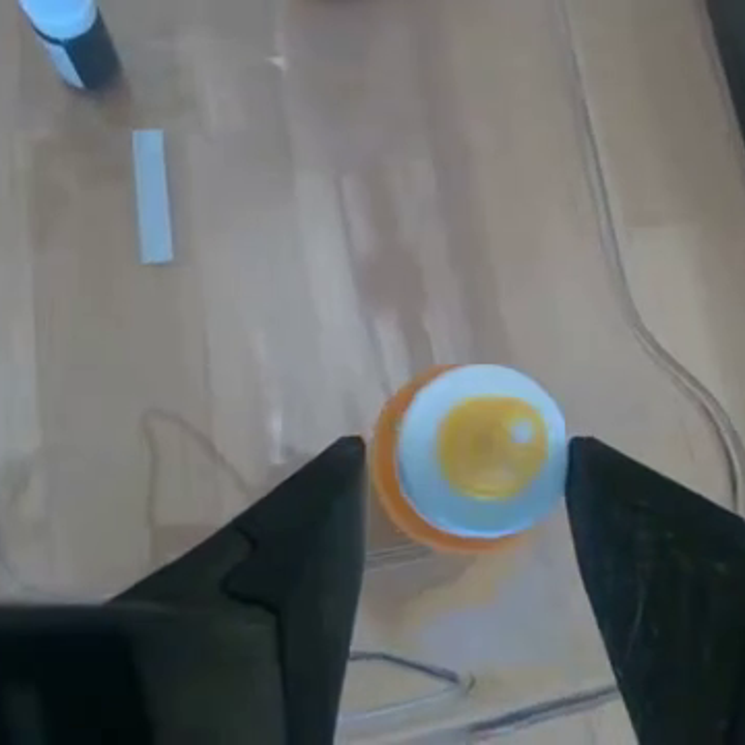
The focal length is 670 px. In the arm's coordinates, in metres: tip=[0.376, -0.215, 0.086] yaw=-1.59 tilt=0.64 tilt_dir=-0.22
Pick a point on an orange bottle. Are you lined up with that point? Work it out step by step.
Orange bottle: pixel (462, 456)
Where the gripper would land if lowered straight down: (462, 486)
Offset right in the picture ≈ -0.002 m
Offset up in the picture ≈ 0.004 m
Picture right, in the arm's axes = (cos(yaw), sin(yaw)) = (cos(-1.59), sin(-1.59)) = (-0.019, -1.000)
Picture up, in the arm's axes = (-sin(yaw), cos(yaw)) = (1.000, -0.019)
Move = offset right × picture right + offset up × picture up = -0.002 × (-0.019, -1.000) + 0.004 × (1.000, -0.019) = (0.004, 0.002) m
Target = tip + move = (0.376, -0.215) + (0.004, 0.002) = (0.380, -0.213) m
Length of the move = √(0.004² + 0.002²) = 0.004 m
Lined up (within 0.02 m)? 0.004 < 0.02, so yes
